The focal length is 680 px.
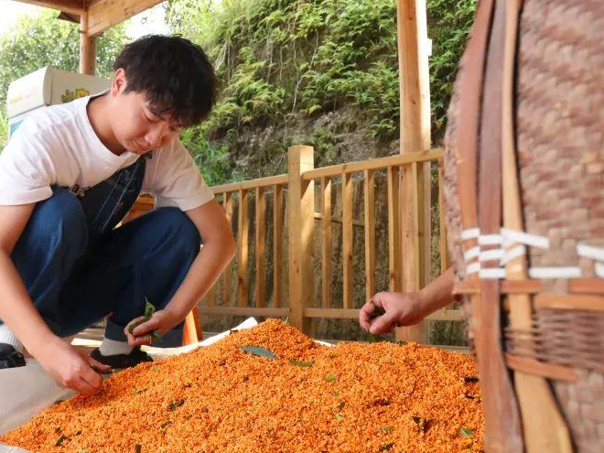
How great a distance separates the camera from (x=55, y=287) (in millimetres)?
1806

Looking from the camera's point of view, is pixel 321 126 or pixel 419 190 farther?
pixel 321 126

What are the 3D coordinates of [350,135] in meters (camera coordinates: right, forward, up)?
(0.45, 6.49, 0.86)

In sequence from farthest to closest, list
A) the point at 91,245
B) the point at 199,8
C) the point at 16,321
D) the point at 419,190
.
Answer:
1. the point at 199,8
2. the point at 419,190
3. the point at 91,245
4. the point at 16,321

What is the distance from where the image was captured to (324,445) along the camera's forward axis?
1024 millimetres

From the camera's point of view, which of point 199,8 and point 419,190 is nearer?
point 419,190

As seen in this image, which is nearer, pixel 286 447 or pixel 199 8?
pixel 286 447

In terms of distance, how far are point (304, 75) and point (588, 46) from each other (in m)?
6.82

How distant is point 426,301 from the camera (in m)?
1.02

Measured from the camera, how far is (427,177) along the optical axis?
145 inches

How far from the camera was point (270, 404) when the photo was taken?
1146mm

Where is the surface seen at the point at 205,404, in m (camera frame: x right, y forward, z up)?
(-0.17, 1.20, -0.31)

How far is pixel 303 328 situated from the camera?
4115 mm

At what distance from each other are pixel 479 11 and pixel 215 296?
19.5 feet

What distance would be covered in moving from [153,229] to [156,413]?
2.81ft

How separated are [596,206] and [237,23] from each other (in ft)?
26.1

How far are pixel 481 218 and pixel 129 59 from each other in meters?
1.33

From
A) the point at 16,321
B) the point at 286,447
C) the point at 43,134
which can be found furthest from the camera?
the point at 43,134

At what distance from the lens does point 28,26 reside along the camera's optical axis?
11.4 m

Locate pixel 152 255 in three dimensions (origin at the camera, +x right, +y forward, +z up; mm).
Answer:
(-436, 1971, -85)

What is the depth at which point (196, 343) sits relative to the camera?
114 inches

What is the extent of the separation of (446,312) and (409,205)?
0.59 meters

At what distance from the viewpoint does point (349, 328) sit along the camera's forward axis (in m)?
5.46
